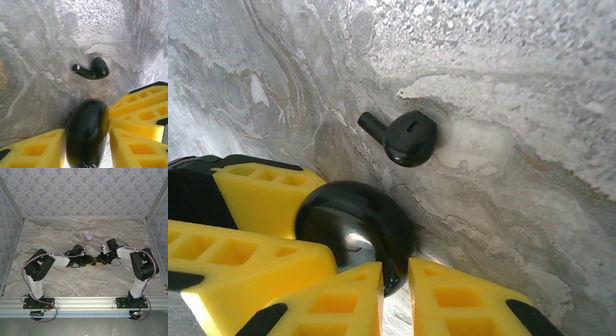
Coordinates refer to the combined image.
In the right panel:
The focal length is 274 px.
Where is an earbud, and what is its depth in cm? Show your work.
Location: (406, 138)
Opposite edges: (397, 118), (398, 163)
Span in pixels = sqrt((398 - 397)**2 + (163 - 118)**2) = 45 px
Real span ~ 1.3 cm
Depth = focal length * real span / span in pixels = 274 * 1.3 / 45 = 7.9 cm
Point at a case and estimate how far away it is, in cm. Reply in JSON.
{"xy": [353, 227], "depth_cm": 9.3}
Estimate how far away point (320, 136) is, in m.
0.127
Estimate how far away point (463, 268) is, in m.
0.093
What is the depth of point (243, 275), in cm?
7.4
